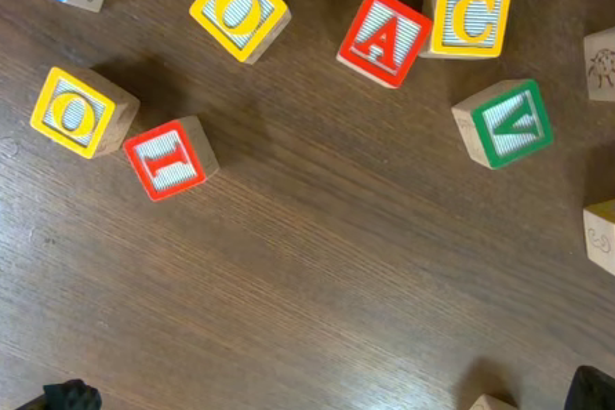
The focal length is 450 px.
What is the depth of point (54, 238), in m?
0.25
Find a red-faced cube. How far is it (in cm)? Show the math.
Position in the image: (390, 29)
Edge pixels: (353, 22), (416, 57)
Apparent size = √((416 - 353)² + (57 - 22)²) = 72 px
True size ≈ 3.0 cm
Depth = focal length × true size / apparent size = 450 × 3.0 / 72 = 18.8 cm
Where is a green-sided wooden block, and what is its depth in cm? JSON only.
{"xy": [503, 124], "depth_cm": 19.8}
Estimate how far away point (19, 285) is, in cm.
26.2
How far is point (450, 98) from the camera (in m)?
0.22
